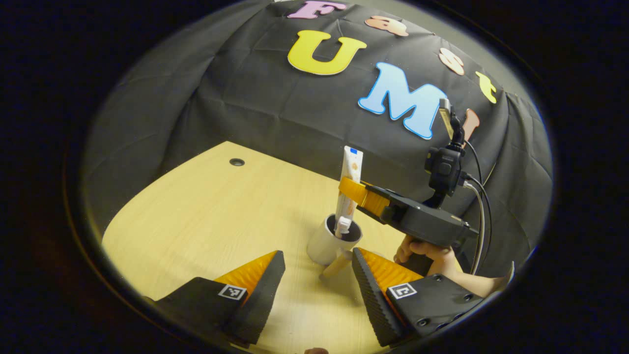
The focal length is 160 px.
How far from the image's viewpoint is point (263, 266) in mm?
105

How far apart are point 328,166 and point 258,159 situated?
0.318 m

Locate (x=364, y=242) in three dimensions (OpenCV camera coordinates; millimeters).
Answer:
(145, 214, 420)

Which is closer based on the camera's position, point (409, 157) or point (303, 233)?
point (303, 233)

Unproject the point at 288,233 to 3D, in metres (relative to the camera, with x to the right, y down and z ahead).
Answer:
(-0.067, 0.150, 0.362)

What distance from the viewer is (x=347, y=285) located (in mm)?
270

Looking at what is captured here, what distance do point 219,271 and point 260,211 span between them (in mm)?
214

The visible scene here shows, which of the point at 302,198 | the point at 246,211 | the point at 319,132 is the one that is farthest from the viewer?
the point at 319,132

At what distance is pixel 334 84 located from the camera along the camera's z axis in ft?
1.778

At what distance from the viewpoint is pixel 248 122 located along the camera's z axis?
63.6 cm

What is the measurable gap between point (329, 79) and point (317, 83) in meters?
0.055

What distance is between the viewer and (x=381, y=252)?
1.305 feet

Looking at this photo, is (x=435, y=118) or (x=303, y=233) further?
(x=435, y=118)

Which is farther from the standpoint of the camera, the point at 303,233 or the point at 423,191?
the point at 423,191

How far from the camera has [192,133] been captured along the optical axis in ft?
2.173

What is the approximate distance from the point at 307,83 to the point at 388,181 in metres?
0.643

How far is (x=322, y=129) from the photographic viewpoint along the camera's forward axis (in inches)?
25.22

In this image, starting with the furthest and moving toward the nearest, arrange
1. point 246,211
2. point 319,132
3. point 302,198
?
point 319,132 > point 302,198 > point 246,211

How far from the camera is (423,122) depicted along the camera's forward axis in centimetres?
57.3

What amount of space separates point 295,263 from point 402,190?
703 millimetres

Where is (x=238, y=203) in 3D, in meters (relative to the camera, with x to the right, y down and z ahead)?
(-0.203, 0.072, 0.374)

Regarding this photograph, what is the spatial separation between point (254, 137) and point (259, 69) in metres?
0.384

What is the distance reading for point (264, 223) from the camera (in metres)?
0.357
